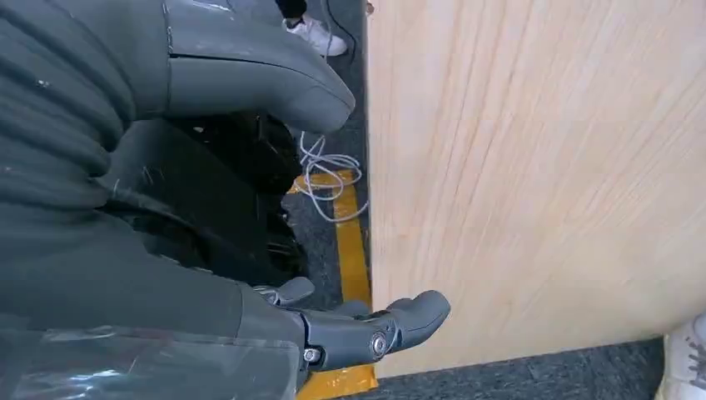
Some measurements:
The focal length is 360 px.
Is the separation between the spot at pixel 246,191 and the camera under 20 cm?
No
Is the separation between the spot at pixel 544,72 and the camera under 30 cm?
Yes
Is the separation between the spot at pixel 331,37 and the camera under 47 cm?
No
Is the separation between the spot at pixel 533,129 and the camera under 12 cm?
No
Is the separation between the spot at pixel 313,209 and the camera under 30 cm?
No
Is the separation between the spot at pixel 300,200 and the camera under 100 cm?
Yes
